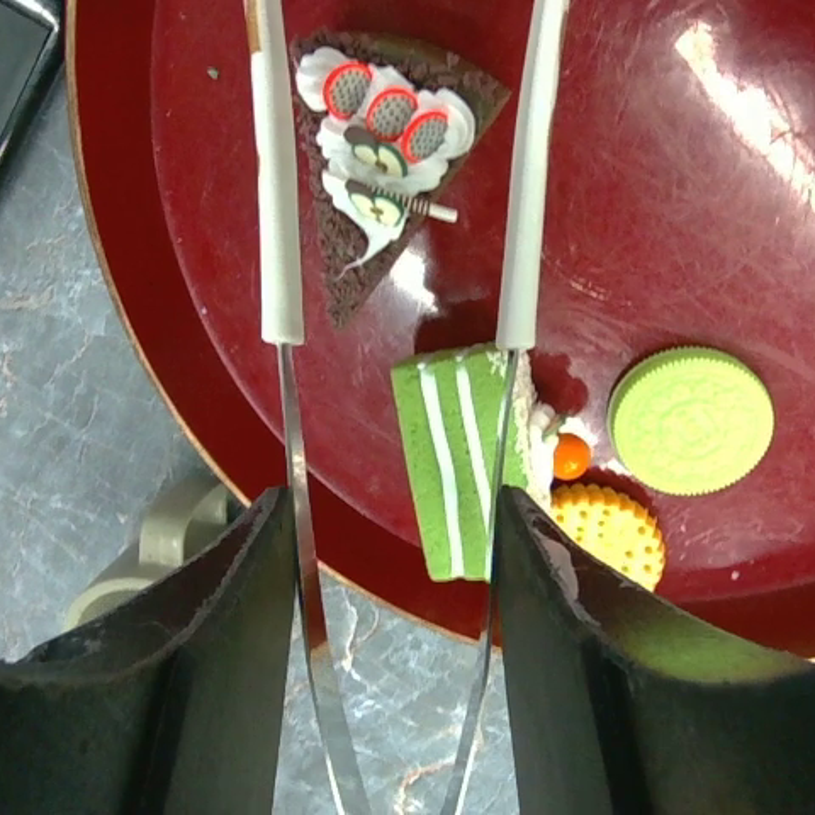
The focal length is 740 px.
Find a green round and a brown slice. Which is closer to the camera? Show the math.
Green round: pixel (691, 406), depth ~ 20.7 cm
Brown slice: pixel (437, 68), depth ~ 16.4 cm
Depths: 16.4 < 20.7
Answer: brown slice
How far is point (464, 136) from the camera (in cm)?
16.4
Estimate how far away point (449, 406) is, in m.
0.199
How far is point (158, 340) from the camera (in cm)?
22.0
